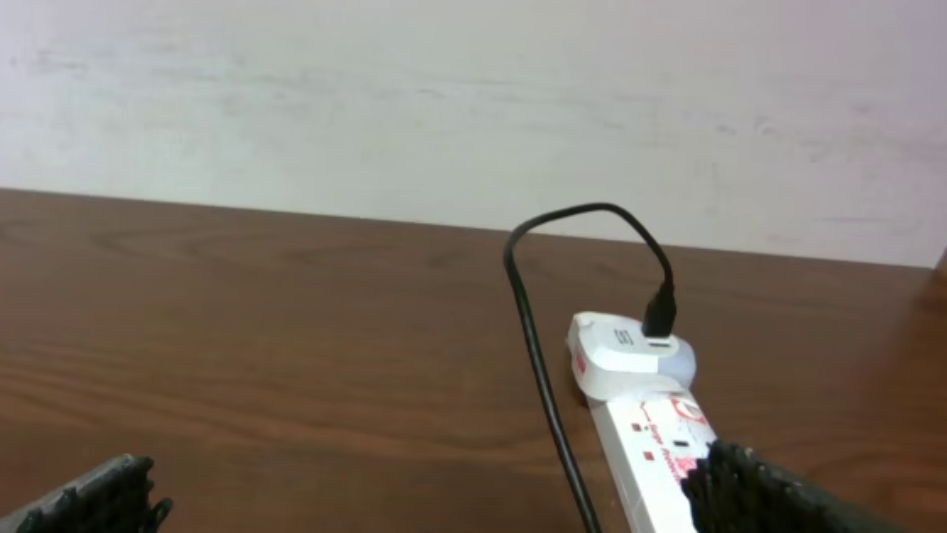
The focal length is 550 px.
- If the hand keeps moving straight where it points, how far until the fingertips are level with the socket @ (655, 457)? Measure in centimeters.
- To be level with the socket @ (655, 457), the gripper must still advance 16.7 centimeters.
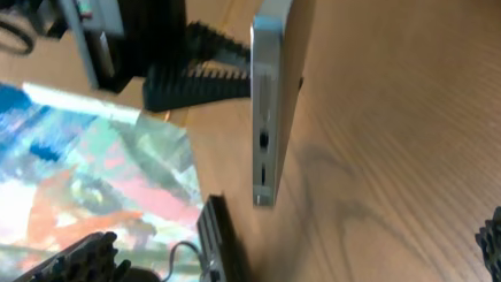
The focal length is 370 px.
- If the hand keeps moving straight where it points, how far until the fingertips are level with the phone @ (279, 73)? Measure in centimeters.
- To be level with the phone @ (279, 73), the gripper must still advance 2.7 centimeters.
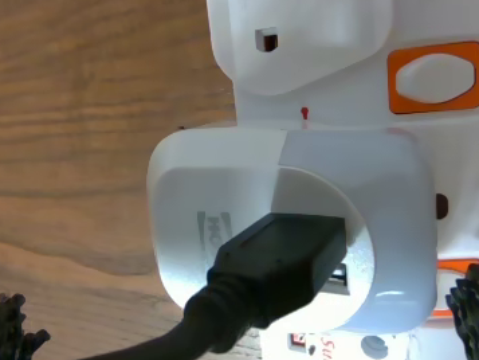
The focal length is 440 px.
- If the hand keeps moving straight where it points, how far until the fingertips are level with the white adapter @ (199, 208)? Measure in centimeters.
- To be level with the white adapter @ (199, 208), the gripper must still advance 1.6 centimeters.
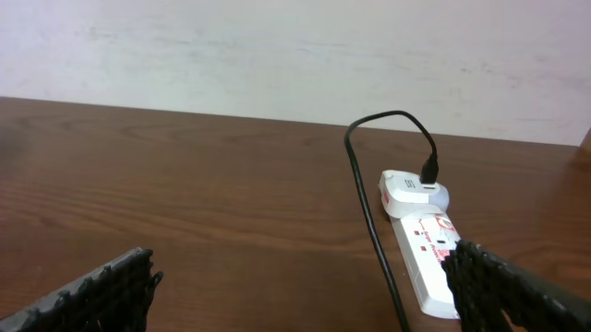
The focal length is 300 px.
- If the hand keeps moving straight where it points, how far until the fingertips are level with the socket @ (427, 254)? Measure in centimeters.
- To be level with the socket @ (427, 254), the gripper must still advance 16.2 centimeters.
